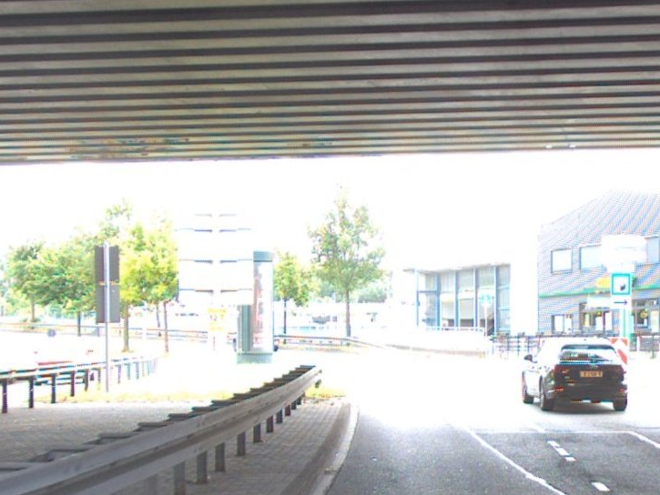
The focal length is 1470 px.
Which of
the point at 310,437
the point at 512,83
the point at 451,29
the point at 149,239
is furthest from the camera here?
the point at 149,239

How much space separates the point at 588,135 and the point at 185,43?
10.5 metres

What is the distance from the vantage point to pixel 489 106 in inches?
950

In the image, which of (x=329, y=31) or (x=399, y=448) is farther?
(x=399, y=448)

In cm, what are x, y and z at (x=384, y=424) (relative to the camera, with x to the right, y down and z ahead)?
(96, 299, 2609)

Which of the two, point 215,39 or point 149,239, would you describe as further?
point 149,239

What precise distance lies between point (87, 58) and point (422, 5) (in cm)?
524

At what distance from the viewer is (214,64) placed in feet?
67.8

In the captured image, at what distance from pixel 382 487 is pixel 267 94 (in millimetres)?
9019

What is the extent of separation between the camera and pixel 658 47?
19158 millimetres

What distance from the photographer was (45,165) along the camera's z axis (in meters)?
32.0

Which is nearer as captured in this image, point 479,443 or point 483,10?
point 483,10

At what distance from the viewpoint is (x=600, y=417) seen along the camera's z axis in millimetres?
27399

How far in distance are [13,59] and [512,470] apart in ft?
28.8

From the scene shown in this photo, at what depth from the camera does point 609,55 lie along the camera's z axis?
2017cm

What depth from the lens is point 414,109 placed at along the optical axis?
967 inches

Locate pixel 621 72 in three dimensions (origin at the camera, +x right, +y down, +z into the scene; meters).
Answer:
(4.19, -2.42, 21.09)

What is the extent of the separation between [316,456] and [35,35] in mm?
6073

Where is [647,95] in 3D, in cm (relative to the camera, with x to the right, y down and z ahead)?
(502, -232, 2307)

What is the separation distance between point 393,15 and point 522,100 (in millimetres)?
6491

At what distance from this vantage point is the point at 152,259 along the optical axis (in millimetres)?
78934

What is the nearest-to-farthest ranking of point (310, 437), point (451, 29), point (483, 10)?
1. point (483, 10)
2. point (451, 29)
3. point (310, 437)

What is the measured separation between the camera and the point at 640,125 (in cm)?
2614
